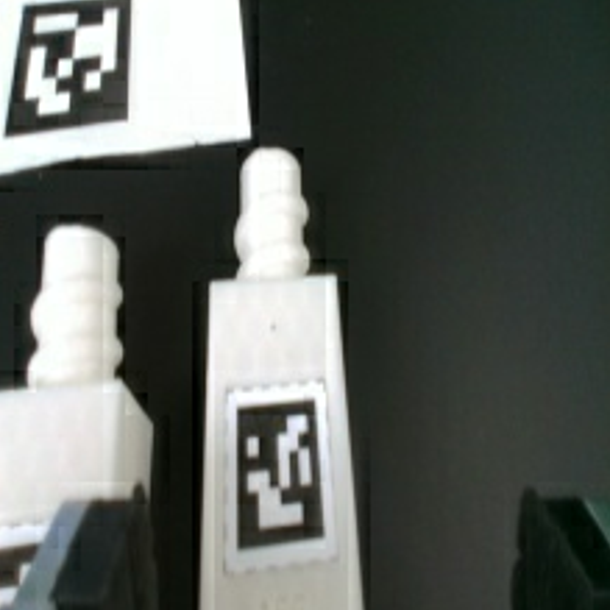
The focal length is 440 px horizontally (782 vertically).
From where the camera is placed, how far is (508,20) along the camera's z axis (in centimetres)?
22.2

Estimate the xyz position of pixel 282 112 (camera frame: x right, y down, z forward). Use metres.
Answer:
(-0.010, -0.047, 0.192)

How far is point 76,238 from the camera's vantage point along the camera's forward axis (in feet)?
0.400

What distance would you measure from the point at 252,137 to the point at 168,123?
0.114 ft

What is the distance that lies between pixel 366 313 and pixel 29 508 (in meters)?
0.107

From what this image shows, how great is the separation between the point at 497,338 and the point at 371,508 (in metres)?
0.062

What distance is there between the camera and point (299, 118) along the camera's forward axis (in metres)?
0.191

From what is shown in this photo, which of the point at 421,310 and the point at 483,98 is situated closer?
the point at 421,310

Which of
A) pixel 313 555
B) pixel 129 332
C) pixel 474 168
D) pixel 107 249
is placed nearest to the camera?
pixel 313 555

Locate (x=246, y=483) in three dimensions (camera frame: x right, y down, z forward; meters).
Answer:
(-0.013, 0.023, 0.102)

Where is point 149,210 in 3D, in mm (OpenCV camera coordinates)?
(-60, -20, 170)

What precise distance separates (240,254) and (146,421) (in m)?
0.039

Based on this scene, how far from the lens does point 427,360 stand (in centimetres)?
15.6

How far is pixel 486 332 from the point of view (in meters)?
0.161

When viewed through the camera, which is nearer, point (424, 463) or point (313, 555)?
point (313, 555)

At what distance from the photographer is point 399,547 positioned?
0.134 metres

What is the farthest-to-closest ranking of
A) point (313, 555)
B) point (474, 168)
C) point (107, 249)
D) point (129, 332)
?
point (474, 168) > point (129, 332) > point (107, 249) > point (313, 555)

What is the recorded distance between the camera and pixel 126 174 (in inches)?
6.88

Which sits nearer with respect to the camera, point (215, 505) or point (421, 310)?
point (215, 505)

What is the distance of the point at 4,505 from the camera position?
9.7cm

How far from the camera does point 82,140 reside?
17.8 centimetres

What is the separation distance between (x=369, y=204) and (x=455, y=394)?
0.054 meters

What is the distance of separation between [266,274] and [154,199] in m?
0.067
